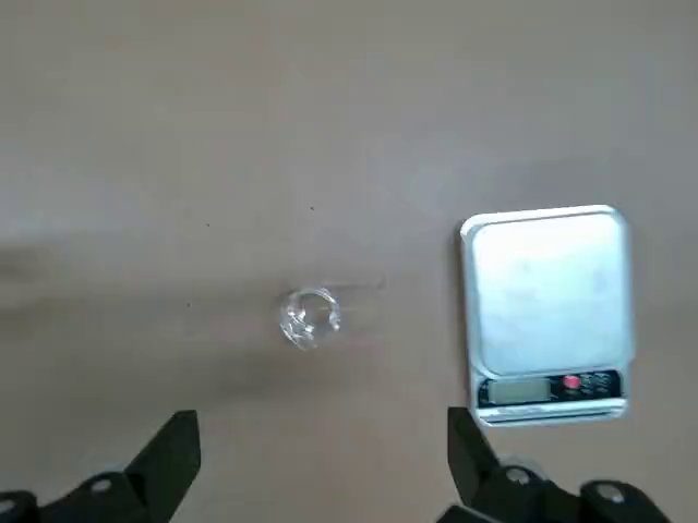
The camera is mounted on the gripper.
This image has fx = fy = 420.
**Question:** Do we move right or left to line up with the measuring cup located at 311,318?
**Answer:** Pretty sure it's left.

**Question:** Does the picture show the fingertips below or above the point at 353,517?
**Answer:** In the picture, the fingertips are above the point at 353,517.

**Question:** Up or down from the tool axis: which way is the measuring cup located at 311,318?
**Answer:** The gripper should go down.

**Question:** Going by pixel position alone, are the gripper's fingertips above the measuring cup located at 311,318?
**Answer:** No.

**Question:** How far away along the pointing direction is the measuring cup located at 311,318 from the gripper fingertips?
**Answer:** 10.1 inches from the fingertips.

